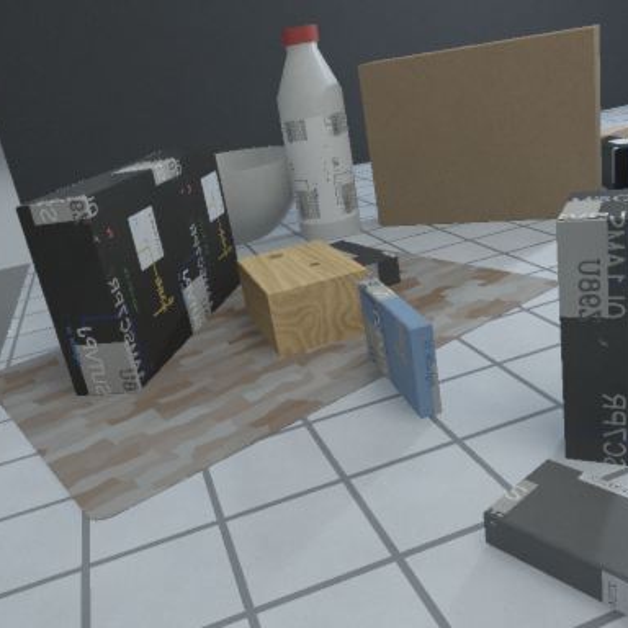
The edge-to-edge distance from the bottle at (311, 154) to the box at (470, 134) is 17 mm.
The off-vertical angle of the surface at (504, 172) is 0°.
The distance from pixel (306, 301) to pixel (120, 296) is 99 mm.
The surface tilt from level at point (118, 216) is 90°.
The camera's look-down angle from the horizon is 20°.
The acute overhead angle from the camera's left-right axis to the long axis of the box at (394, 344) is 76°.
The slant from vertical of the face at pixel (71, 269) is 0°.
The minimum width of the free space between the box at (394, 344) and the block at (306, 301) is 31 mm.
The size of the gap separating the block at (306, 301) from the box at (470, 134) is 165 mm.
